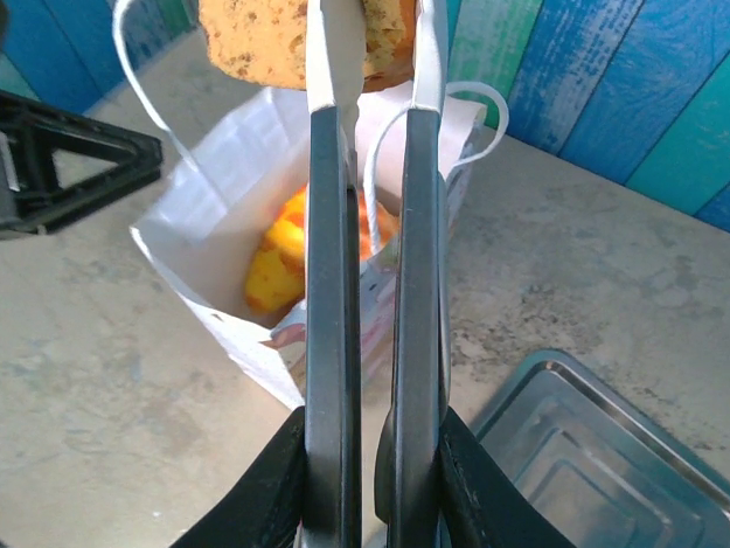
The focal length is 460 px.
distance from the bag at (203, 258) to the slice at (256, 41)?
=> 17.3 cm.
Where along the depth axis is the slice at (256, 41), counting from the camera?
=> 18.1 cm.
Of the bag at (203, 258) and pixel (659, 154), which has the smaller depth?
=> The bag at (203, 258).
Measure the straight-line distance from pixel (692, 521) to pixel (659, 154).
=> 40.7 cm.
